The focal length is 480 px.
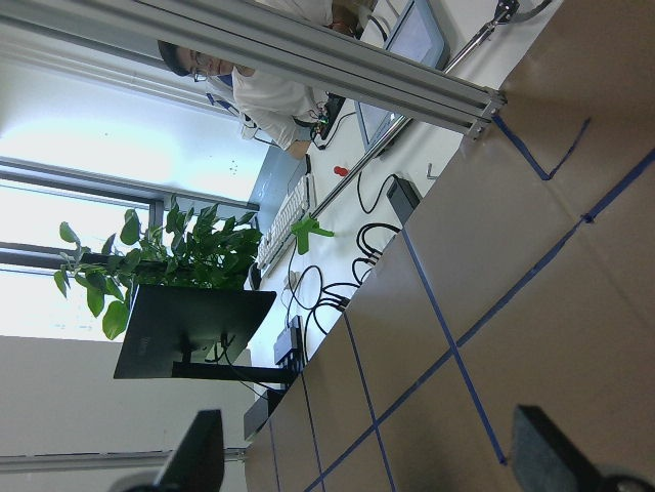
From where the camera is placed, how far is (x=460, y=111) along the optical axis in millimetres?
623

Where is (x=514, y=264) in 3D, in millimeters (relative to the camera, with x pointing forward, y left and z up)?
(583, -226, -23)

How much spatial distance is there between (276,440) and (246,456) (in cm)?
25.4

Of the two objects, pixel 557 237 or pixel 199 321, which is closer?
pixel 557 237

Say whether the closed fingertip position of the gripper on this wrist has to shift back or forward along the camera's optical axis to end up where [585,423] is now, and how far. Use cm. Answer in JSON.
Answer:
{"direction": "forward", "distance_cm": 31.4}

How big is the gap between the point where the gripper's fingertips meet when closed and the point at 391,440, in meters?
0.66

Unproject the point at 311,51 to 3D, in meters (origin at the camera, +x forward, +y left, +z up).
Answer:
(0.523, 0.020, 0.213)

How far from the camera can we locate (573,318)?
50.2 centimetres

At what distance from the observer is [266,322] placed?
1579 mm

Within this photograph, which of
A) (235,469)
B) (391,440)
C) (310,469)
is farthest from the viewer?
(235,469)

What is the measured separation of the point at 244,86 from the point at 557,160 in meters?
1.26

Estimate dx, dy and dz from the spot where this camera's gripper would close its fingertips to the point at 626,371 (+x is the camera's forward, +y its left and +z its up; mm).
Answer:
(285, -267, -60)

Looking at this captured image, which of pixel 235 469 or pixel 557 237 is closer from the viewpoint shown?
pixel 557 237

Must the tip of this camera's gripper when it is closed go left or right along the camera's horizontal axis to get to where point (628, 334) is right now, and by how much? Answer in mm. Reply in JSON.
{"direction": "right", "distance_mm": 270}

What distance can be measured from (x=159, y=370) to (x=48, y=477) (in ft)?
1.30

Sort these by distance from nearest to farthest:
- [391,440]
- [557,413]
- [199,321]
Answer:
[557,413], [391,440], [199,321]

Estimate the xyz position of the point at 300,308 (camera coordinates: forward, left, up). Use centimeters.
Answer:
(133.7, 8.2, -17.4)

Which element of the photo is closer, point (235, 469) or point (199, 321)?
point (199, 321)

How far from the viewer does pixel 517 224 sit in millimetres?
588

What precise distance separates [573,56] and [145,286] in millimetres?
879

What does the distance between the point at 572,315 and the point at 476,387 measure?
0.551 feet

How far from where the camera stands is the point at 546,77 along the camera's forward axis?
57.8 centimetres

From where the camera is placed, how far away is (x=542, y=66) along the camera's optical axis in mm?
585

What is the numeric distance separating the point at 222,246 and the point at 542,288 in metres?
2.77

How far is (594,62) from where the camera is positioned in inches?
20.53

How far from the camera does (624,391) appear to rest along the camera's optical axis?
17.45 inches

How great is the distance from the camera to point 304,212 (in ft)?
4.45
